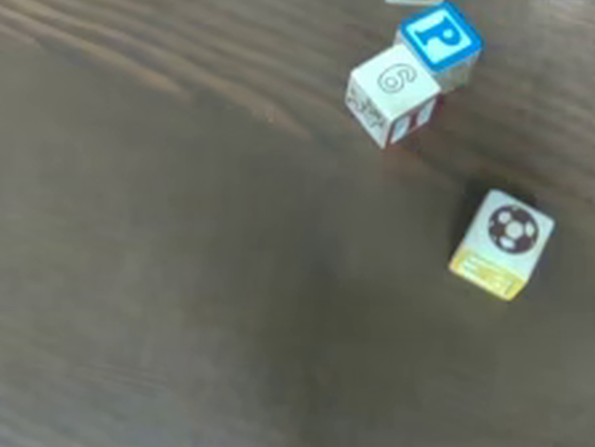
1. Planning a pinch grasp on the pale block located at <506, 240>: how wide is it (mm)? Answer in JSON.
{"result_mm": 30}
2. Give the depth of the pale block located at <506, 240> relative to the camera. Use mm. Answer in JSON.
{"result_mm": 354}
